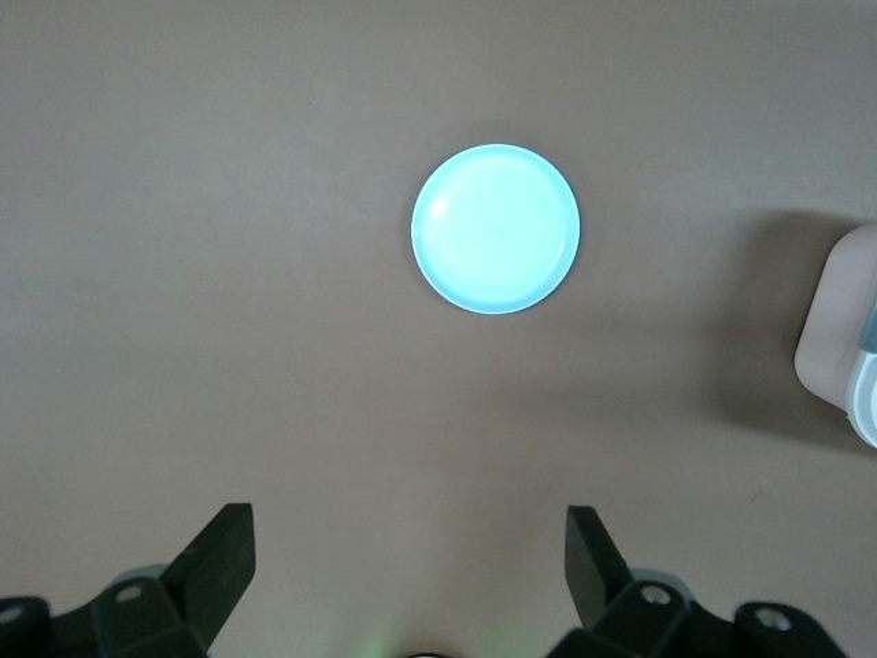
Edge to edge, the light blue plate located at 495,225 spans 18.5 centimetres.
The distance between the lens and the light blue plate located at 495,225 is 60.0 centimetres.
